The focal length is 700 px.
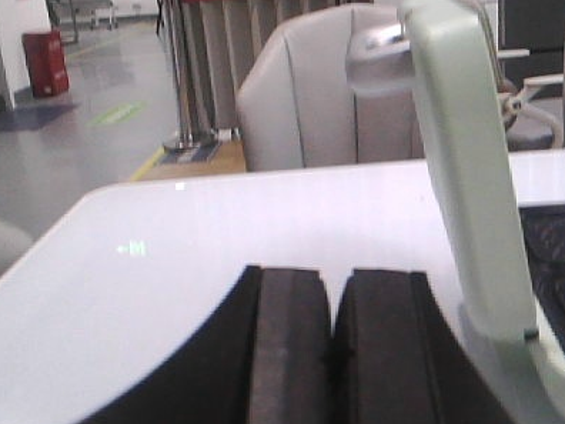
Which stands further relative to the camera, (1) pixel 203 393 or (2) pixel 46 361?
(2) pixel 46 361

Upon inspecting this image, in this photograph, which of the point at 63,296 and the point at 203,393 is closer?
the point at 203,393

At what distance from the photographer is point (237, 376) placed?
0.09 meters

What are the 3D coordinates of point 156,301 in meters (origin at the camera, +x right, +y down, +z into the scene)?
(-0.110, 0.078, 0.635)

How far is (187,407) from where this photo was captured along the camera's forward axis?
0.263ft

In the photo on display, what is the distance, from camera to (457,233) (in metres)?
0.34

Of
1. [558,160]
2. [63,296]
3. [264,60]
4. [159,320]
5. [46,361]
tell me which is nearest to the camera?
[46,361]

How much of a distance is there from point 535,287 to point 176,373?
1.355 ft

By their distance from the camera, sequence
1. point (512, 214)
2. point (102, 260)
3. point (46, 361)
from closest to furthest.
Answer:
1. point (512, 214)
2. point (46, 361)
3. point (102, 260)

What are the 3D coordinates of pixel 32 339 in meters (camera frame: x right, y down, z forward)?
(-0.202, 0.102, 0.599)

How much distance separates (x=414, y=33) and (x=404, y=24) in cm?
4.4

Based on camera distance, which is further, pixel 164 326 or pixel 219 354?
pixel 164 326

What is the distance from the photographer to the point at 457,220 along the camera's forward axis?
338mm

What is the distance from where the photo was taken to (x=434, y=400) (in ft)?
0.27

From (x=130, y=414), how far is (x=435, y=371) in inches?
1.44

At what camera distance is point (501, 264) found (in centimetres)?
33.6

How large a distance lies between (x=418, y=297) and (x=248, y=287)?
0.03 m

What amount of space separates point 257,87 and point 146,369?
38.88 inches

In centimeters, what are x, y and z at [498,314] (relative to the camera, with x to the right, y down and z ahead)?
(10.7, 5.1, 34.6)

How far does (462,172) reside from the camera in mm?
323

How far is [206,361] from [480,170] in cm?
25.5

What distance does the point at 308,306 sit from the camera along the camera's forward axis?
10.6 centimetres

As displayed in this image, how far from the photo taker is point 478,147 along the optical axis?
31.7cm
